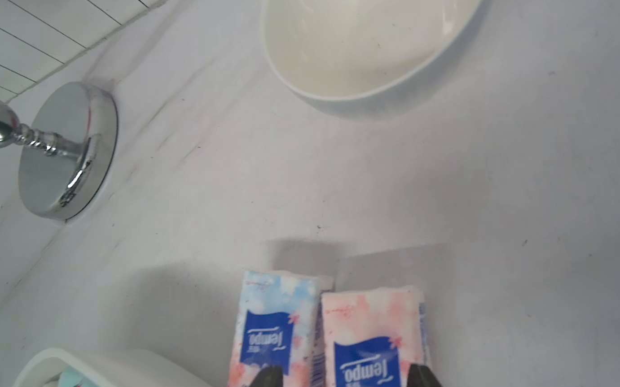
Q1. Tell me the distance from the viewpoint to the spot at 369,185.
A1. I'd estimate 18.5 centimetres.

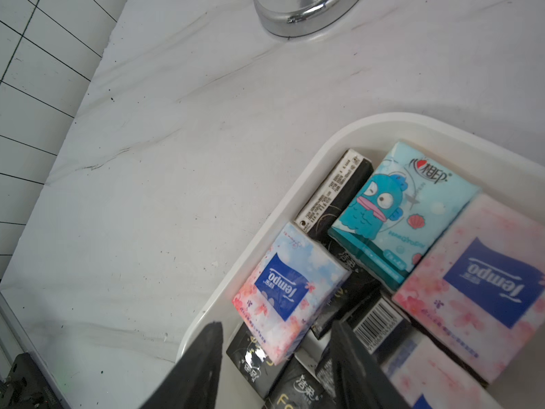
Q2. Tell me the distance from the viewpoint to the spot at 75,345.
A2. I'd estimate 30.8 centimetres.

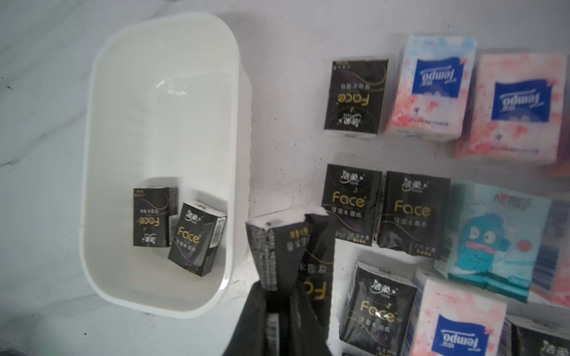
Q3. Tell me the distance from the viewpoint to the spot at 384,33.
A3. I'd estimate 19.7 centimetres.

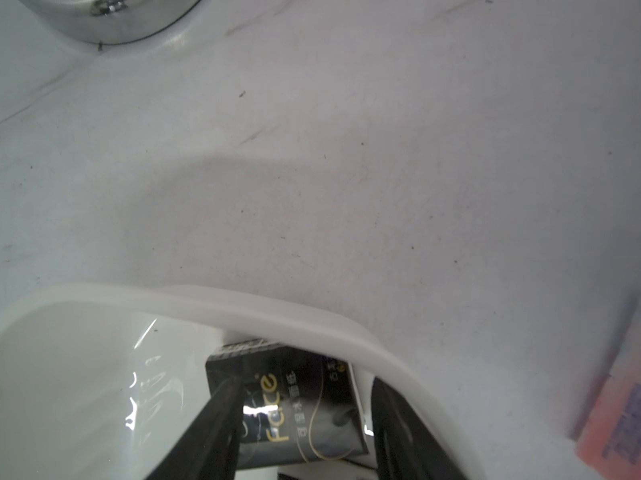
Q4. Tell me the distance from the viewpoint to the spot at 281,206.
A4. I'd estimate 13.4 centimetres.

